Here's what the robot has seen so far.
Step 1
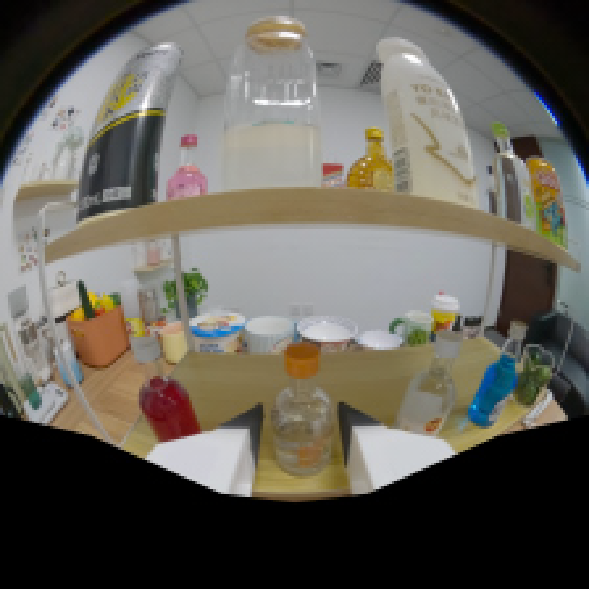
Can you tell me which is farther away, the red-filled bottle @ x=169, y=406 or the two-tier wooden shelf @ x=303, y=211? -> the red-filled bottle
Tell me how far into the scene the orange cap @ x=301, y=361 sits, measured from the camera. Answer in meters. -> 0.107m
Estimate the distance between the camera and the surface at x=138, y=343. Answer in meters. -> 0.112m
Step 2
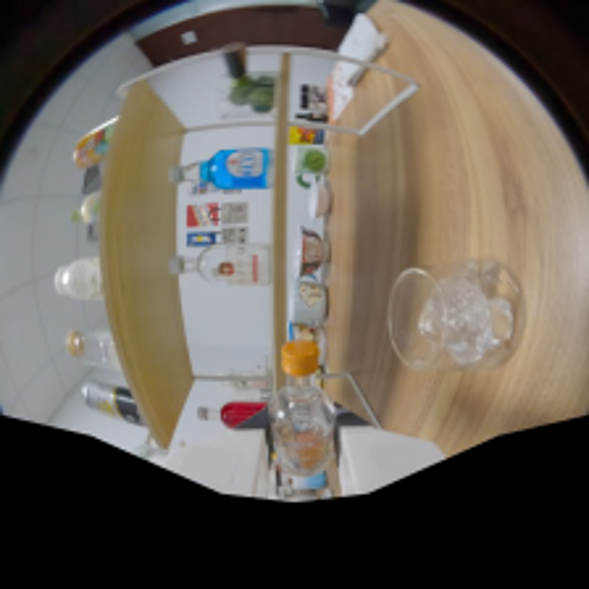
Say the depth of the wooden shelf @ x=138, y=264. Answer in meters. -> 0.223m
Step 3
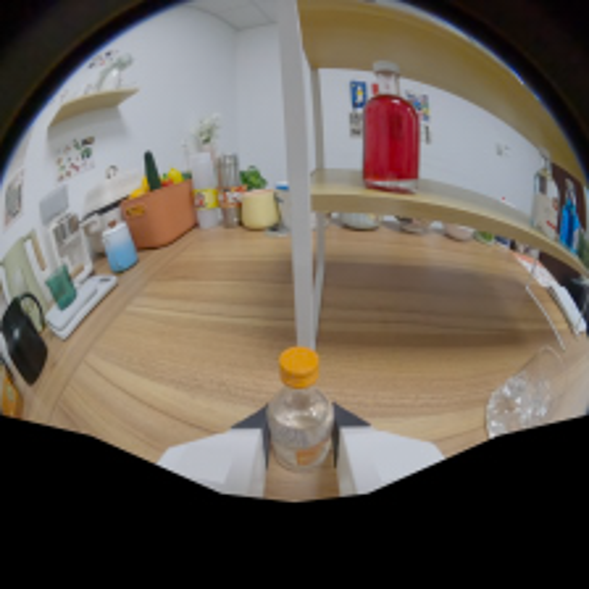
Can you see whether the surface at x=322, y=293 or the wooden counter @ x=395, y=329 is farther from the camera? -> the surface at x=322, y=293
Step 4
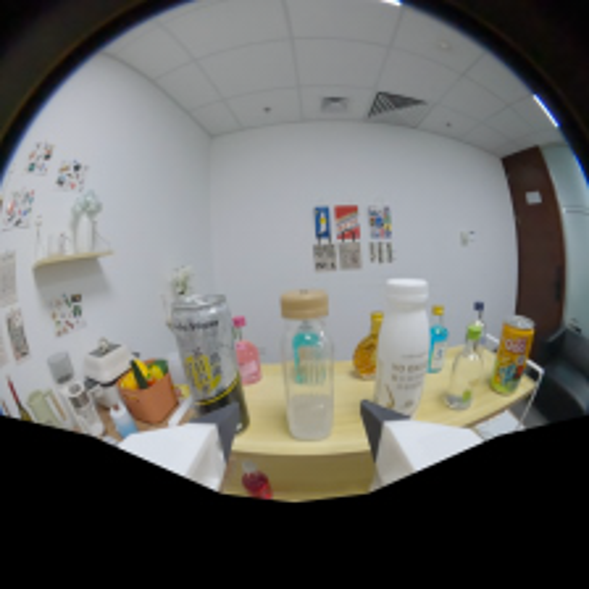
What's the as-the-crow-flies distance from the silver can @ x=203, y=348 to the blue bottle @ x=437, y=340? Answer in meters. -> 0.293m
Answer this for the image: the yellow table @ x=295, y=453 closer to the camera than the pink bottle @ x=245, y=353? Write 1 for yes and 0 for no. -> 1
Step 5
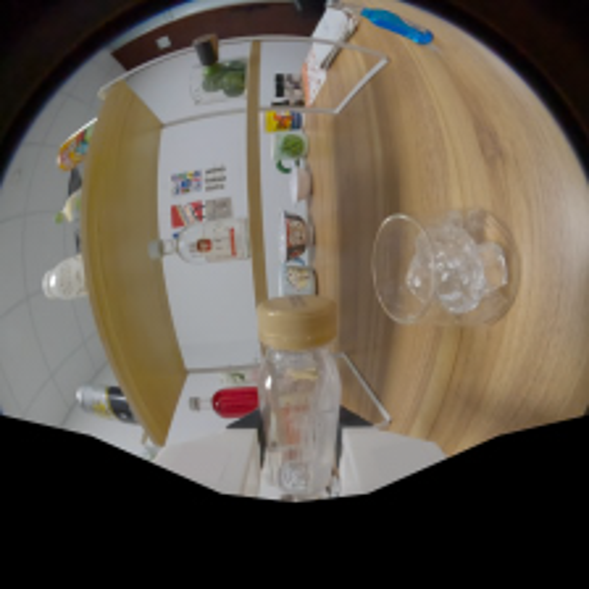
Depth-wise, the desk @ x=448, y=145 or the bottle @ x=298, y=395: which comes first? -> the bottle
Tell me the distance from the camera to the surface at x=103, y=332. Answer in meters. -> 0.167m
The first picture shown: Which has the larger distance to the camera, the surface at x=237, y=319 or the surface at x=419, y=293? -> the surface at x=419, y=293
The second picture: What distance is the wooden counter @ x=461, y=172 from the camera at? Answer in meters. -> 0.138m
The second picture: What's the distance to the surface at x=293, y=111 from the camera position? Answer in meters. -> 1.638m
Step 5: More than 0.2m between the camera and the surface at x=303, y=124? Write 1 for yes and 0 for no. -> 1
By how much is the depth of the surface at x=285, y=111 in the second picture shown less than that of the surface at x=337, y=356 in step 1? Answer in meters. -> 0.147m
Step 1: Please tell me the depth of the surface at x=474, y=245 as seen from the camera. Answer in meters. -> 1.856m
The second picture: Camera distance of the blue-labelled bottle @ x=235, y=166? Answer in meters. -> 0.166m
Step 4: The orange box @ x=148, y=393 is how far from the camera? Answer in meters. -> 0.562m
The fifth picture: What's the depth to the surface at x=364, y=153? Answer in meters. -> 0.269m
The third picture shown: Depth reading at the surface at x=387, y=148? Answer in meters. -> 0.105m
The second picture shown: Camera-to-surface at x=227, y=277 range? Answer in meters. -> 0.194m
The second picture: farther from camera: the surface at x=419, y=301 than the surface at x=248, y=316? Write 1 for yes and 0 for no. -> 0
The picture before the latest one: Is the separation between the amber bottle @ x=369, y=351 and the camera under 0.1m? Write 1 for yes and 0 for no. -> 0
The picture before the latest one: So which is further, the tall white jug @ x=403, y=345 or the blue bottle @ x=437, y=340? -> the blue bottle
